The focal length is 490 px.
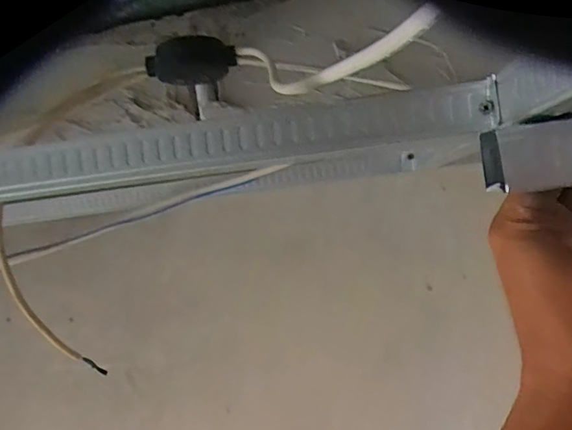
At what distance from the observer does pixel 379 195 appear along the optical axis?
61.4cm

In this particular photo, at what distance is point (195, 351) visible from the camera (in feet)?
2.213

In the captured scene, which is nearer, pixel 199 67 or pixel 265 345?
pixel 199 67

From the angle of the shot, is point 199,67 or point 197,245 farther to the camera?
point 197,245

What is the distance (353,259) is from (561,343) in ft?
1.442

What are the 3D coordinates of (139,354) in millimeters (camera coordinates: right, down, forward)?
(-198, 190, 662)

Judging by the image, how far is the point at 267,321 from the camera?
2.243 ft

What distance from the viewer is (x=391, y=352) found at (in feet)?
2.126

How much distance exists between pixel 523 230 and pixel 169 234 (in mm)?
509

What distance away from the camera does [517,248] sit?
23.0 cm

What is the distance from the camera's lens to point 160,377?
0.663 m

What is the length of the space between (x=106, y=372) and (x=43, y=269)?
0.163m

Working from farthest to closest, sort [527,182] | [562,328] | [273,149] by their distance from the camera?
1. [273,149]
2. [527,182]
3. [562,328]

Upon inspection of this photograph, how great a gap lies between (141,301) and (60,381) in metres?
0.177

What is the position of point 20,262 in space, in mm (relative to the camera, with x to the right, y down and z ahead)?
(-346, 61, 635)

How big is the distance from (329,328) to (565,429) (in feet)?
1.621

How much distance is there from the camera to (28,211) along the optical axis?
2.095ft

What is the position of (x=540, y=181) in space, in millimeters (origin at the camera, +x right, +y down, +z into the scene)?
(122, -16, 233)

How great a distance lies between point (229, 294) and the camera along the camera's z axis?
26.77 inches

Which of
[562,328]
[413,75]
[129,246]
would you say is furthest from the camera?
[129,246]

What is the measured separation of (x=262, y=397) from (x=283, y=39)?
1.610 feet

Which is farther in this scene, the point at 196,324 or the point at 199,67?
the point at 196,324

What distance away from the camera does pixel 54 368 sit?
0.691 metres
